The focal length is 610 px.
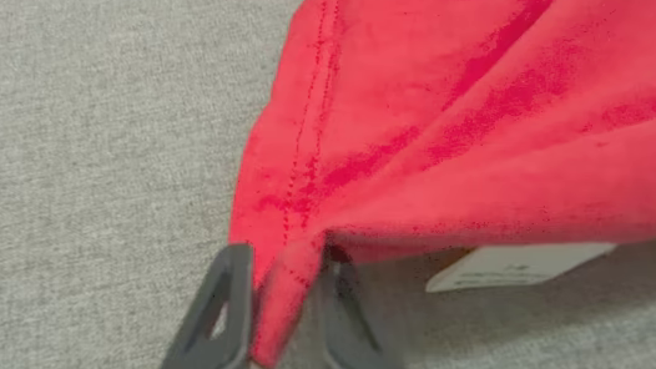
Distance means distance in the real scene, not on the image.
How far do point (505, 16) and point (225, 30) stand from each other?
0.311ft

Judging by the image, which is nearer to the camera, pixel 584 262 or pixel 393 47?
pixel 584 262

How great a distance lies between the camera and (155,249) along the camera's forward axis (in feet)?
0.497

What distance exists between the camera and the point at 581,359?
134mm

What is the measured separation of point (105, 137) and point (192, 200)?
0.132 feet

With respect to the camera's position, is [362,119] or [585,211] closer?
[585,211]

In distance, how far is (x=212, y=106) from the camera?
19.1 centimetres

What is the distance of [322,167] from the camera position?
152 millimetres

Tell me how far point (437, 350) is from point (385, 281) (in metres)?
0.020

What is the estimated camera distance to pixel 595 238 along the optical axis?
0.424ft

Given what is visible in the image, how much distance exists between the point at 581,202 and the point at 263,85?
4.21 inches

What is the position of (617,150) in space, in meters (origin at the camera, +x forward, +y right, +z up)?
(0.133, 0.060, 0.007)

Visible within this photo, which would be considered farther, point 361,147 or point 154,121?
point 154,121

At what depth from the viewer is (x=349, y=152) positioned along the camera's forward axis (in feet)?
0.512

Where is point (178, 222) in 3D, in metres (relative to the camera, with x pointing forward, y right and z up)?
(0.158, -0.039, -0.010)

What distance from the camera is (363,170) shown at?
6.11 inches

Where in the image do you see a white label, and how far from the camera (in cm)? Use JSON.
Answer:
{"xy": [520, 264], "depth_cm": 13.9}

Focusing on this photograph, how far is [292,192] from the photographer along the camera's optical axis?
0.144 m
